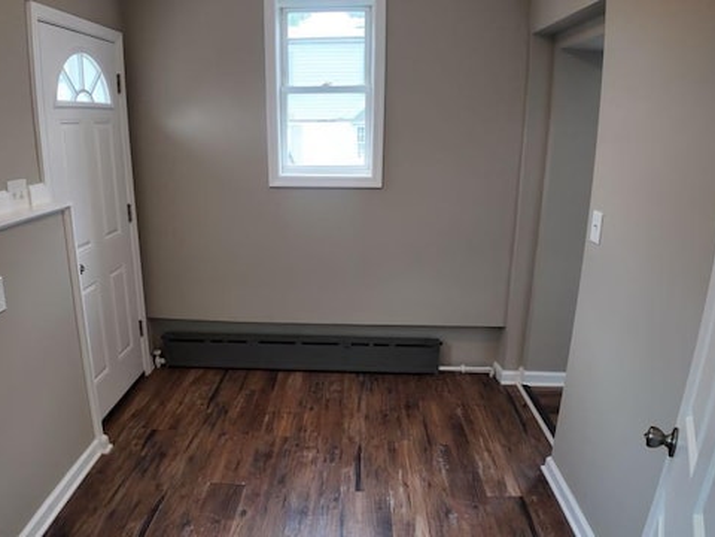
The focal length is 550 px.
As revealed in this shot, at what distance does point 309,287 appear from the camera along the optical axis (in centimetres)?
353

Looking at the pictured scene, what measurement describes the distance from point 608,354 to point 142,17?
2.99m

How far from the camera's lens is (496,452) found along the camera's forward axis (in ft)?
9.26

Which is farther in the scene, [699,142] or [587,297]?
[587,297]

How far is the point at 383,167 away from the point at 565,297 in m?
1.34

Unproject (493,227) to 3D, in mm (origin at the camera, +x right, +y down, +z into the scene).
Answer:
(829, -251, 3427)

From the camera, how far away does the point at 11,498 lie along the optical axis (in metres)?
1.95

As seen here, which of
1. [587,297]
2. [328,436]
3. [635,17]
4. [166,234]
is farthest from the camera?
[166,234]

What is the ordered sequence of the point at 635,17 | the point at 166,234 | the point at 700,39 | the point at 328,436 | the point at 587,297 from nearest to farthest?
the point at 700,39 → the point at 635,17 → the point at 587,297 → the point at 328,436 → the point at 166,234

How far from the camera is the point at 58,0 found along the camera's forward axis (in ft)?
7.87

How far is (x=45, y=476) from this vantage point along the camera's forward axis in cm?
219

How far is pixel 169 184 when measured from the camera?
3345mm

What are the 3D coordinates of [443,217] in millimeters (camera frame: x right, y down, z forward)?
(521, -316, 3418)

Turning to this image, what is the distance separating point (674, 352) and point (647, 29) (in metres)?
1.03

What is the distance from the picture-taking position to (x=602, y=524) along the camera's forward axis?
6.83 feet

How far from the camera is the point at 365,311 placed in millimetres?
3584

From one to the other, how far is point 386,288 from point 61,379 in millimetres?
1954

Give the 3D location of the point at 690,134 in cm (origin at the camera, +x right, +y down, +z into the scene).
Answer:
(92, -37, 159)

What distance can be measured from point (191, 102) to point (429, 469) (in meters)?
2.44

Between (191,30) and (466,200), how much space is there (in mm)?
1918

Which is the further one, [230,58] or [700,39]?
[230,58]

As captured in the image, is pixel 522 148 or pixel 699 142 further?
pixel 522 148

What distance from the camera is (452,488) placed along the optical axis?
8.30 ft
